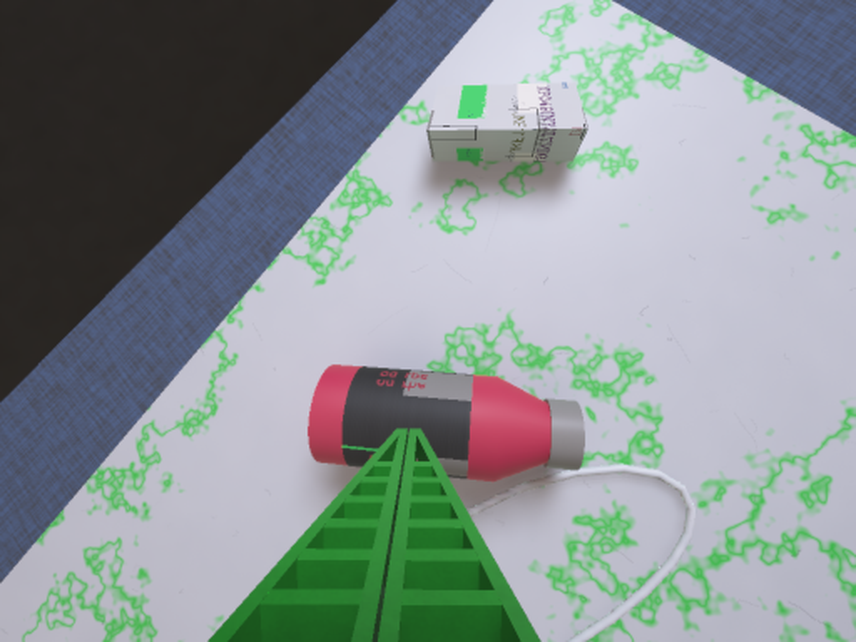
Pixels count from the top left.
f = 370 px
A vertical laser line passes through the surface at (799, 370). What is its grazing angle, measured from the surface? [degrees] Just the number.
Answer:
90
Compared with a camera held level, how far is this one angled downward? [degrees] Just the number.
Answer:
80
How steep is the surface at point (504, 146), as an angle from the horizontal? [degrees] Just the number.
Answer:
90
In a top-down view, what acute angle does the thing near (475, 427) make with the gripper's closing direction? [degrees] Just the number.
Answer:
4
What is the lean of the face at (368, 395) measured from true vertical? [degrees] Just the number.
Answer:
60
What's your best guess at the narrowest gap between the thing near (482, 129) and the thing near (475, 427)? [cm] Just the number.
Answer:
12.1
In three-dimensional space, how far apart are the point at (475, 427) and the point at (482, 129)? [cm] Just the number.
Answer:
14.3
